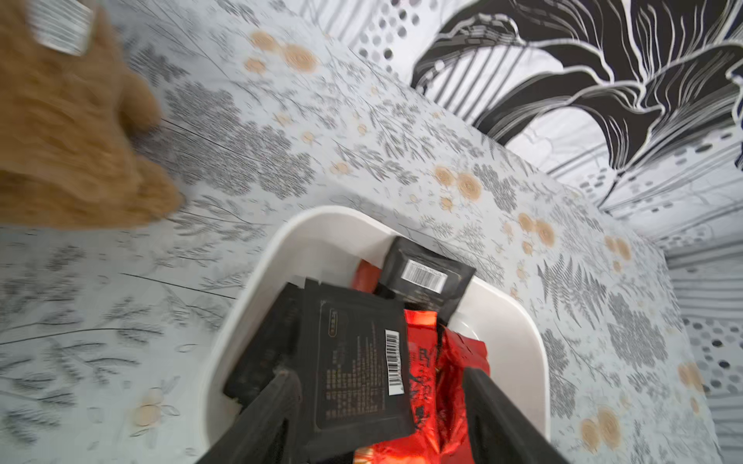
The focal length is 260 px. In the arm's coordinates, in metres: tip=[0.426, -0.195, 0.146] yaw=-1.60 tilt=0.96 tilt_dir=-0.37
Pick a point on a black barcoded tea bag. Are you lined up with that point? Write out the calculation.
Black barcoded tea bag: pixel (353, 361)
Where the gripper would land if lowered vertically: (330, 373)
Gap right in the image: about 0.015 m
Gap up in the image: about 0.005 m
Image right, in the arm's axes = (cos(yaw), sin(yaw)) = (cos(-1.60), sin(-1.60)) = (-0.029, -1.000)
Image up, in the arm's axes = (-sin(yaw), cos(yaw)) = (1.000, -0.029)
Move = gap right * image right + gap up * image up = 0.015 * (-0.029, -1.000) + 0.005 * (1.000, -0.029) = (0.005, -0.015) m
Target = tip + move = (0.426, -0.195) + (0.005, -0.015) = (0.431, -0.210) m
Distance to move = sqrt(0.005^2 + (-0.015)^2) = 0.016 m
Lined up (within 0.02 m)? 0.016 < 0.02, so yes
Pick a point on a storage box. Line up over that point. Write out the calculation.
Storage box: pixel (317, 219)
Where the gripper would land if lowered vertically: (330, 373)
Gap right in the image: about -0.012 m
Gap up in the image: about 0.092 m
Image right, in the arm's axes = (cos(yaw), sin(yaw)) = (cos(-1.60), sin(-1.60)) = (-0.029, -1.000)
Image up, in the arm's axes = (-sin(yaw), cos(yaw)) = (1.000, -0.029)
Move = gap right * image right + gap up * image up = -0.012 * (-0.029, -1.000) + 0.092 * (1.000, -0.029) = (0.092, 0.009) m
Target = tip + move = (0.426, -0.195) + (0.092, 0.009) = (0.518, -0.186) m
Distance to move = sqrt(0.092^2 + 0.009^2) = 0.092 m
Lined up before moving (within 0.02 m)? 0.092 >= 0.02, so no
